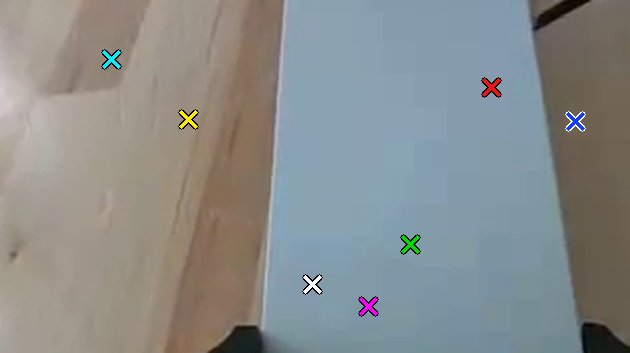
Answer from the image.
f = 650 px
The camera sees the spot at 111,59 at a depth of 33.7 centimetres.
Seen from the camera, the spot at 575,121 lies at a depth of 23.4 centimetres.
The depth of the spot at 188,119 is 29.4 centimetres.
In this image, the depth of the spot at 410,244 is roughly 10.4 centimetres.
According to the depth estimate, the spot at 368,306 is 9.9 centimetres from the camera.
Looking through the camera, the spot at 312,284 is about 10.3 centimetres away.
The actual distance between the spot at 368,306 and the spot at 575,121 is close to 16.5 centimetres.
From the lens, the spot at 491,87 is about 12.0 centimetres away.
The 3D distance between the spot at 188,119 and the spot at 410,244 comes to 20.6 centimetres.
